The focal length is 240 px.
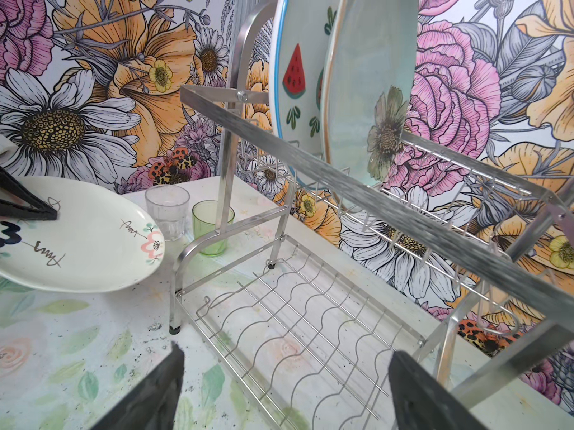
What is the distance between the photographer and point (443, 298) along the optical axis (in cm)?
55.8

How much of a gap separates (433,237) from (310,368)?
34.6cm

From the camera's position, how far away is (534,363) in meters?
0.126

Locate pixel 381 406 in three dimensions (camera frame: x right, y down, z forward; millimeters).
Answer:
(148, 278, 360)

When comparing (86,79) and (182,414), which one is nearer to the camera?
(182,414)

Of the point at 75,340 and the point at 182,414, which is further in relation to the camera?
the point at 75,340

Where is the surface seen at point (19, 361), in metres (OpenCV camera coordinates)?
(-0.333, 0.170, 0.291)

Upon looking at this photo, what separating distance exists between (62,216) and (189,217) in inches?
11.49

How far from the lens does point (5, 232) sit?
0.260 metres

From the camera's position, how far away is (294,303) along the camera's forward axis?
474 mm

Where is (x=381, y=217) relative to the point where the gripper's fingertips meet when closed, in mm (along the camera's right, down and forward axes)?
(50, -53, 34)

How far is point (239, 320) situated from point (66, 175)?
0.518m

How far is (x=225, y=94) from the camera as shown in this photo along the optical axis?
0.780 feet

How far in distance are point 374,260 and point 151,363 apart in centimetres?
53.4

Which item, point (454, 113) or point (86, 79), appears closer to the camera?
point (454, 113)

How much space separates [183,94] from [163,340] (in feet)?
1.068

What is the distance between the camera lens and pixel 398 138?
304 millimetres

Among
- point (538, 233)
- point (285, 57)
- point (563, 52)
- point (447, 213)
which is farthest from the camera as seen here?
point (447, 213)

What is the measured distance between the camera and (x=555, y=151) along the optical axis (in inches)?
15.85

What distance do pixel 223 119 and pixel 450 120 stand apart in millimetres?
485

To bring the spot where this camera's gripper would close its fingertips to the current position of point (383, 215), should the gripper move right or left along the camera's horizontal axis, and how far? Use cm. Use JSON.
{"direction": "right", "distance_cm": 5.1}

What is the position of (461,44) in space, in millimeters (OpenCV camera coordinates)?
(314, -285, 448)

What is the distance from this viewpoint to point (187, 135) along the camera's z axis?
74.6 cm

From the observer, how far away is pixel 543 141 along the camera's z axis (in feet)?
1.342

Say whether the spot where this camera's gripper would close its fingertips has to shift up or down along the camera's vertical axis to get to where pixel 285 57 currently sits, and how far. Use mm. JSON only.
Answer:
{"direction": "up", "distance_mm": 160}

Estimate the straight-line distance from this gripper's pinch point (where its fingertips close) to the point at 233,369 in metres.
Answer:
0.294

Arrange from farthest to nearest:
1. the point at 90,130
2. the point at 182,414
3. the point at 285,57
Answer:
the point at 90,130 > the point at 182,414 > the point at 285,57
